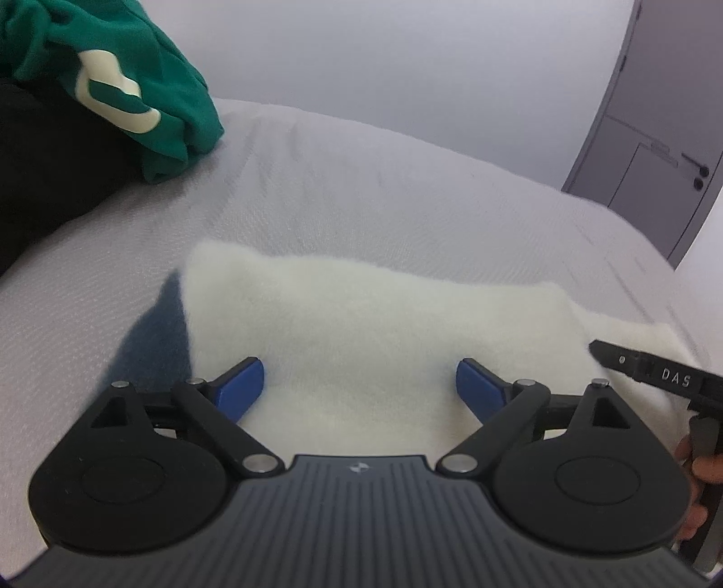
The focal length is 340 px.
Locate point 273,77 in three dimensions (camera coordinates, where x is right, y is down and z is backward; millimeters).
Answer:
(-383, -918, -1232)

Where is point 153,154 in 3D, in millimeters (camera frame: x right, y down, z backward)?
(-213, -136, -279)

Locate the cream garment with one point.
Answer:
[376,316]

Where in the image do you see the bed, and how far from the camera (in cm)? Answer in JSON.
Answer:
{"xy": [406, 194], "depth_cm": 40.3}

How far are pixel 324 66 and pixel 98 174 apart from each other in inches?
51.38

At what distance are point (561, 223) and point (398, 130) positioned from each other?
3.811 ft

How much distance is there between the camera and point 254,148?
408 millimetres

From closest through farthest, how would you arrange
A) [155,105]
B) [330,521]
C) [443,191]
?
[330,521] → [155,105] → [443,191]

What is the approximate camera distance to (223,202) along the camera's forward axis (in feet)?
0.996

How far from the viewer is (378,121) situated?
1.421 m

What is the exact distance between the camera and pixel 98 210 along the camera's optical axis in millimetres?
252

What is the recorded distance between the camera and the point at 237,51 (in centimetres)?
112.5

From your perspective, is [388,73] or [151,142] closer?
[151,142]

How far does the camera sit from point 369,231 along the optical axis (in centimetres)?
31.8

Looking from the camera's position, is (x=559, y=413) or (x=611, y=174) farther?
(x=611, y=174)

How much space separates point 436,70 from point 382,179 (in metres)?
1.227

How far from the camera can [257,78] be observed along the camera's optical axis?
1224 millimetres

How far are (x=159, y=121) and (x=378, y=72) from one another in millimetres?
1317

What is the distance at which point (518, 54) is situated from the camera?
1.182 meters
